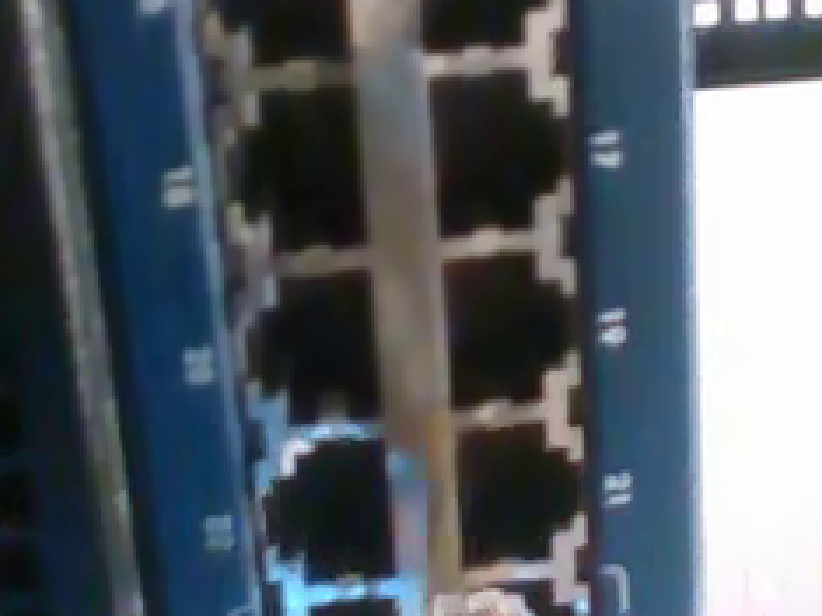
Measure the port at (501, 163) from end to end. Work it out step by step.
Real span ≈ 1.1 cm
Edge pixels: (495, 74), (506, 224)
Span in the image = √((506 - 495)² + (224 - 74)²) = 150 px
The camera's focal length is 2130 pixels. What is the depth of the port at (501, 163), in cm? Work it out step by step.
Depth = focal length × real span / span in the image = 2130 × 1.1 / 150 = 15.6 cm
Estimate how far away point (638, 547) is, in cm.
17.0
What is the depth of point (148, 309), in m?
0.156
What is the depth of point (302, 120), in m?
0.153
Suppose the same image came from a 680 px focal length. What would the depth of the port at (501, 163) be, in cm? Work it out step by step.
Depth = focal length × real span / span in the image = 680 × 1.1 / 150 = 5.0 cm
